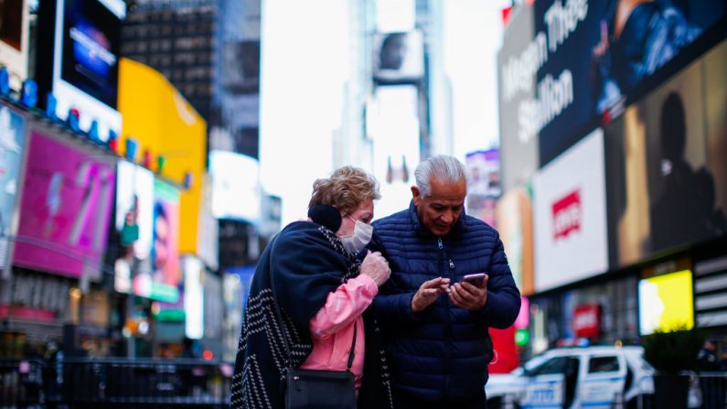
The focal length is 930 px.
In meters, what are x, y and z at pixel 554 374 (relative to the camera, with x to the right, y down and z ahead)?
(3.20, 2.85, 15.52)

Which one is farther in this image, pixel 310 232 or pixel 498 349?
pixel 498 349

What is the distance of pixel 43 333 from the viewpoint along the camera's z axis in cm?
3644

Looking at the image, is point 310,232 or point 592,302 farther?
point 592,302

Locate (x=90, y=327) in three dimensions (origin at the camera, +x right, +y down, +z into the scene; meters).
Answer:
(-12.88, 5.79, 43.84)

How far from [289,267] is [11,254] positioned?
92.8 ft

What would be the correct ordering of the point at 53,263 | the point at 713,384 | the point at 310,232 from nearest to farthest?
the point at 310,232 < the point at 713,384 < the point at 53,263

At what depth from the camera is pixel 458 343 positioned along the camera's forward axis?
3.92 metres

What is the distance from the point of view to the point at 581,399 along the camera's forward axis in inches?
593

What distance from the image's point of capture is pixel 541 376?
15.5 meters

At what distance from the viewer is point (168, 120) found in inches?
2501

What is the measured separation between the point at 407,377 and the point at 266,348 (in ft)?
2.01

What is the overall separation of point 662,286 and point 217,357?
29.2 metres

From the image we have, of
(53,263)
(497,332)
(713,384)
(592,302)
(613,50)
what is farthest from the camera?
(592,302)

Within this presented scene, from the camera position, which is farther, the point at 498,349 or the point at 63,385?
the point at 498,349

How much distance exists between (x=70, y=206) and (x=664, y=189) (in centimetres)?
2204

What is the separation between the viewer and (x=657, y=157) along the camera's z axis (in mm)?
22547

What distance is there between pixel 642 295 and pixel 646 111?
20.8 ft

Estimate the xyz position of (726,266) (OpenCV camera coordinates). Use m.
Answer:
(9.01, 1.54, 23.02)

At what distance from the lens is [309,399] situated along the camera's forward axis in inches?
143

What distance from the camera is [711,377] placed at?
435 inches

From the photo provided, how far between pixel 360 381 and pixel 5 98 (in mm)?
24530

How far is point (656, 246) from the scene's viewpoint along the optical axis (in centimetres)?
2280
